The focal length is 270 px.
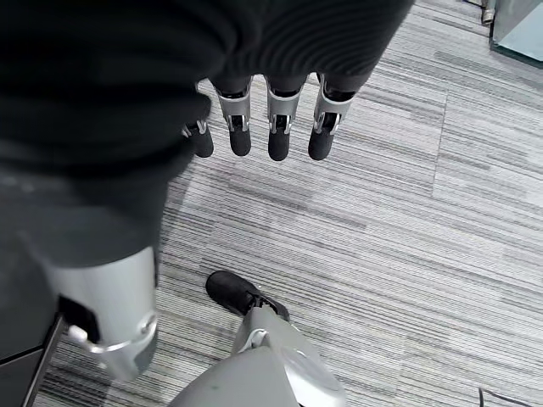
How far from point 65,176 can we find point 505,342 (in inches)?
30.57

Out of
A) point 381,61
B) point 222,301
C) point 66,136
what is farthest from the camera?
point 381,61

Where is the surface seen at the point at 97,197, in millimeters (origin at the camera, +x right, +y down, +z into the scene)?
(-32, -4, 53)

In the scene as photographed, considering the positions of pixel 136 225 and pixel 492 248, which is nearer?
pixel 136 225

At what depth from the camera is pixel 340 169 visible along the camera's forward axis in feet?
1.966

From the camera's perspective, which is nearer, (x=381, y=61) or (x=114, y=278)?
(x=114, y=278)

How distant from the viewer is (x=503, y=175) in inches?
24.15

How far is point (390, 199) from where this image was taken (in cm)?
58.8

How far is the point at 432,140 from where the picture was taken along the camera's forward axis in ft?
2.045

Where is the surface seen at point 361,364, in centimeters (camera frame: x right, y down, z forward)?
(20.1, 28.8, 51.9)

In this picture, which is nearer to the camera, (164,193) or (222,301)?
(164,193)

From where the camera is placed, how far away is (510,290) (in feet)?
1.839

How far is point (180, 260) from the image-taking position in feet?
1.804

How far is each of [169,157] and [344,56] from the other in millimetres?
58

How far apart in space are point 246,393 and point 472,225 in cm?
65.0

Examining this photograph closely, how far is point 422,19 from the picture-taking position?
701 millimetres

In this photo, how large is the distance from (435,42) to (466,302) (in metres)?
0.638

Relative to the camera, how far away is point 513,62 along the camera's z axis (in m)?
0.680

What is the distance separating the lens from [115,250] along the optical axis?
0.204ft

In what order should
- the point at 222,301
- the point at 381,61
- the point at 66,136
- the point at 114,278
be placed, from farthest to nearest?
the point at 381,61 → the point at 222,301 → the point at 114,278 → the point at 66,136

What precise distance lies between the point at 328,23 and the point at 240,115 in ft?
0.312

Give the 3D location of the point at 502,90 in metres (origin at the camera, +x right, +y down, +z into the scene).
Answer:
(0.610, -0.314, 0.661)

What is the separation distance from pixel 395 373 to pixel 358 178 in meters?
0.399
